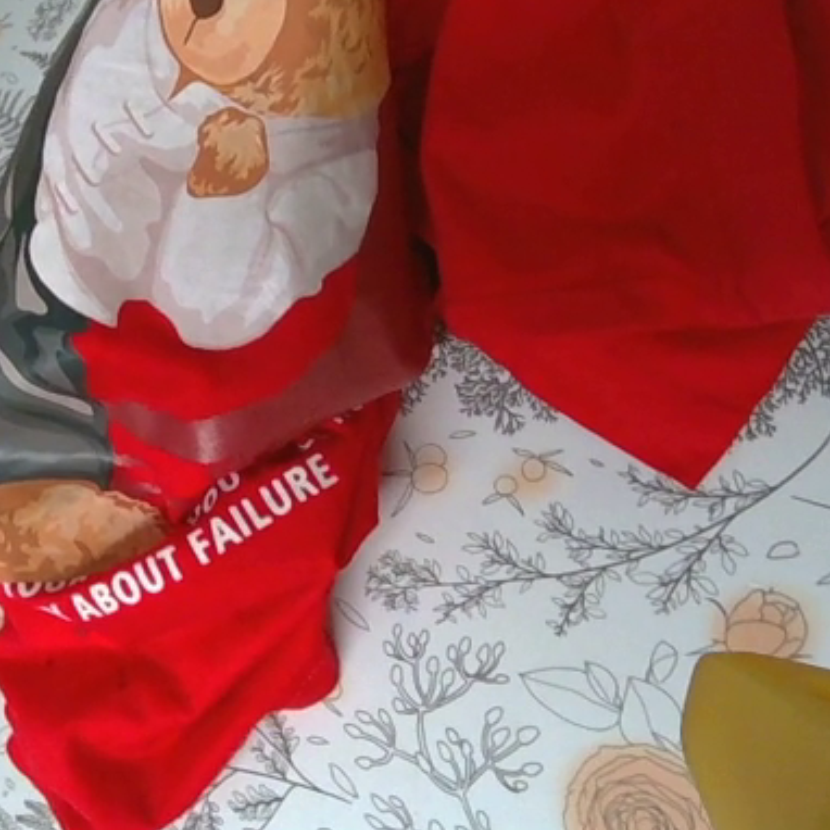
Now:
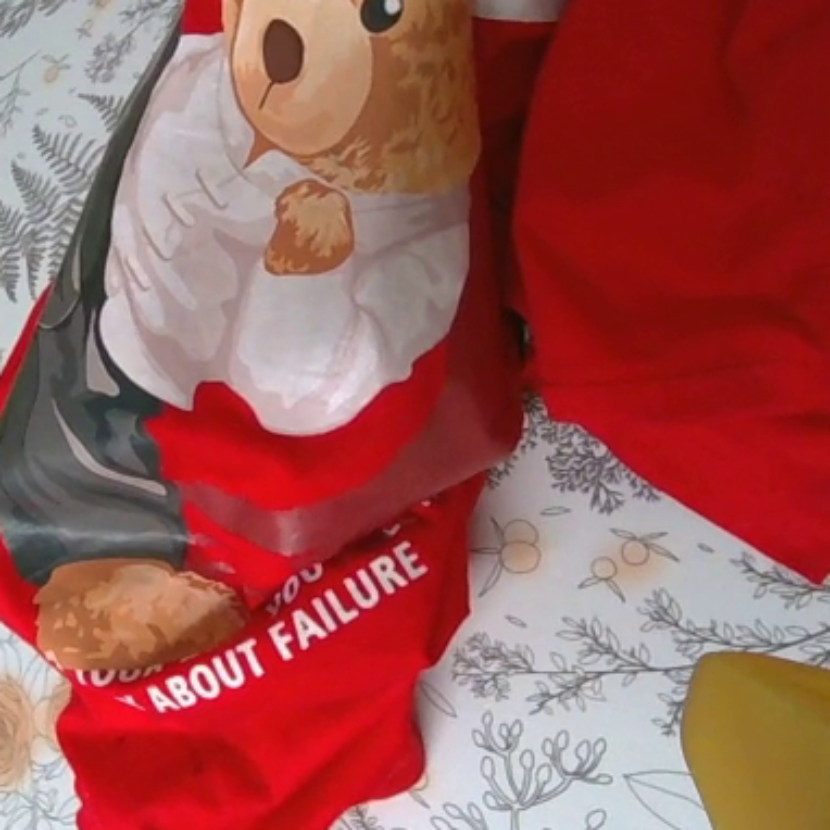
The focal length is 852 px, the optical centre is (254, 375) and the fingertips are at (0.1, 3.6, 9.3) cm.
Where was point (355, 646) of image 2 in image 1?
[269, 552]
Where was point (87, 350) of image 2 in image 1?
[17, 273]
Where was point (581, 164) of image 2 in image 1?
[481, 97]
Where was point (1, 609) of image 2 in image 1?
out of view
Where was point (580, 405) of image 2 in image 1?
[477, 319]
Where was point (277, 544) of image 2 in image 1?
[195, 453]
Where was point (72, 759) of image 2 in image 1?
[3, 685]
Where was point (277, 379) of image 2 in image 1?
[197, 296]
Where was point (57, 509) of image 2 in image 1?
out of view
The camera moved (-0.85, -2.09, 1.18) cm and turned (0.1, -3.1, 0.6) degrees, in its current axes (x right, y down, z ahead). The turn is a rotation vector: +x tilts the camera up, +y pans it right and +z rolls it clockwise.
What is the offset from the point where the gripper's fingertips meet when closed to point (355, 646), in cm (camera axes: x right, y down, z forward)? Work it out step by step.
In image 1: (269, 552)
Lens distortion: small
Without the rotation = (269, 552) rotated by (-0.1, 3.1, -0.6) degrees = (317, 554)
Parallax in y = 554 - 646 = -92 px
Pixels from centre = 554 - 375 = 179 px
Depth = (focal length * move down - pixels from centre * move ahead) / parallax = (852 * (-2.09) - 179 * 1.18) / (-92) = (-1780.68 - 211.22) / (-92) = -1991.9 / (-92) = 21.7 cm
Right of the camera = (x - centre x) * depth / focal length = (355 - 254) * 21.7 / 852 = 2.6 cm
Down from the camera = (y - centre y) * depth / focal length = (646 - 375) * 21.7 / 852 = 6.9 cm
From the fingertips = (right, down, depth) - fingertips = (2.6, 6.9, 21.7) - (0.1, 3.6, 9.3) = (2.5, 3.3, 12.4) cm
Between the fingers? no
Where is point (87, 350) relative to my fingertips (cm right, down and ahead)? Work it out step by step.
In image 1: (17, 273)
Lens distortion: small
Without the rotation = (17, 273) rotated by (-0.1, 3.1, -0.6) degrees = (65, 278)
Parallax in y = 278 - 350 = -72 px
Pixels from centre = 278 - 375 = -97 px
Depth = (focal length * move down - pixels from centre * move ahead) / parallax = (852 * (-2.09) - (-97) * 1.18) / (-72) = (-1780.68 - (-114.46)) / (-72) = -1666.22 / (-72) = 23.1 cm
Right of the camera = (x - centre x) * depth / focal length = (87 - 254) * 23.1 / 852 = -4.5 cm
Down from the camera = (y - centre y) * depth / focal length = (350 - 375) * 23.1 / 852 = -0.7 cm
From the fingertips = (right, down, depth) - fingertips = (-4.5, -0.7, 23.1) - (0.1, 3.6, 9.3) = (-4.6, -4.3, 13.8) cm
Between the fingers? no
